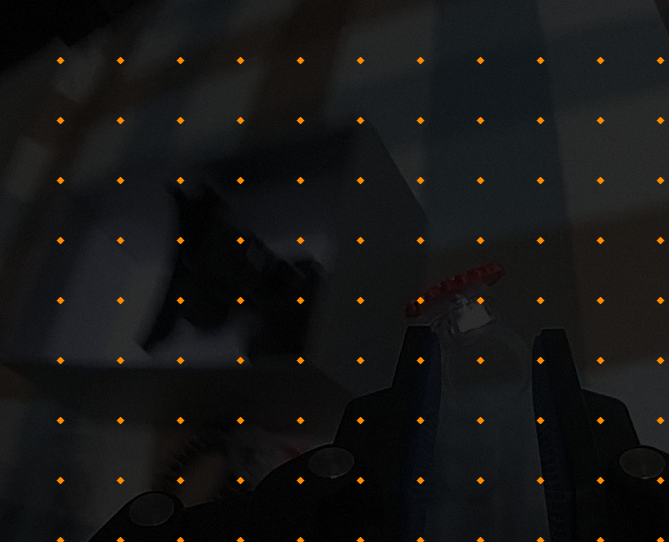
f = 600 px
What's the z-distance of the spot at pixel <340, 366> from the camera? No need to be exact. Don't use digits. seventeen centimetres
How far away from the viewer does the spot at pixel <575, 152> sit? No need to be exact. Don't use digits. twenty-three centimetres
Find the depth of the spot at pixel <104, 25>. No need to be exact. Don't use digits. one hundred seventy-nine centimetres
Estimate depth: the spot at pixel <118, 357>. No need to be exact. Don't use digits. thirty centimetres
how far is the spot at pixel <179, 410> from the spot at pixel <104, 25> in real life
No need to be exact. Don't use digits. one hundred ninety-one centimetres
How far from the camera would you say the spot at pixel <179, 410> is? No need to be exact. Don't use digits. twenty-three centimetres
